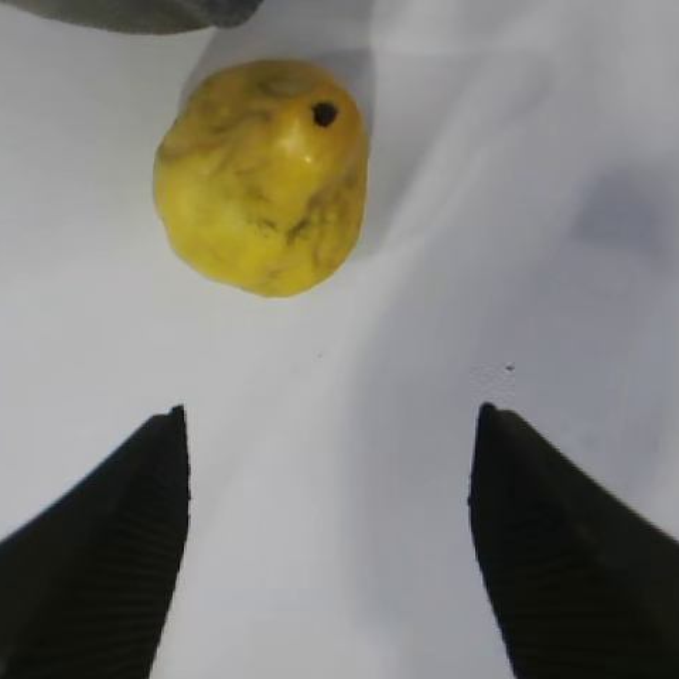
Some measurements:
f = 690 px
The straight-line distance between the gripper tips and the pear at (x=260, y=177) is 3 in.
